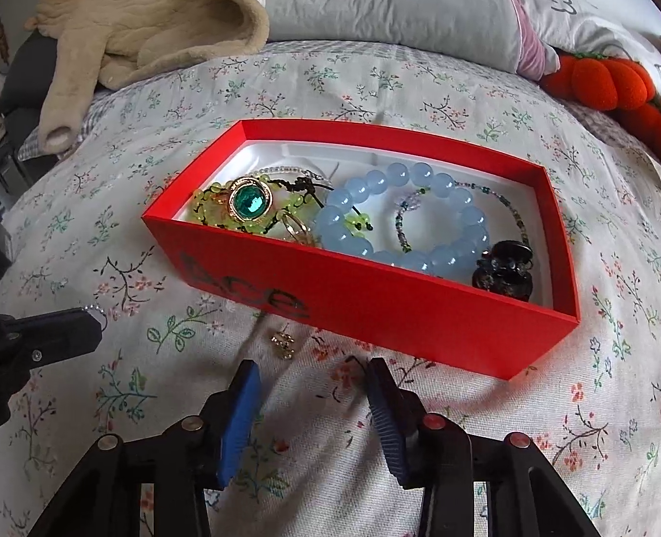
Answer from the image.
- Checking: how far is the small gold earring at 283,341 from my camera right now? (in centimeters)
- Estimated at 13.2 cm.
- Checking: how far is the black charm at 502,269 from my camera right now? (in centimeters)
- Estimated at 9.0 cm.
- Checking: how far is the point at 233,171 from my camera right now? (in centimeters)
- Estimated at 15.7 cm.
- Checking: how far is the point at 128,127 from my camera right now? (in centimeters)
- Estimated at 38.4 cm.
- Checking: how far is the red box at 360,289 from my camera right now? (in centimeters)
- Estimated at 9.8 cm.
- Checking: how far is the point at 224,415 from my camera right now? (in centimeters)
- Estimated at 7.7 cm.
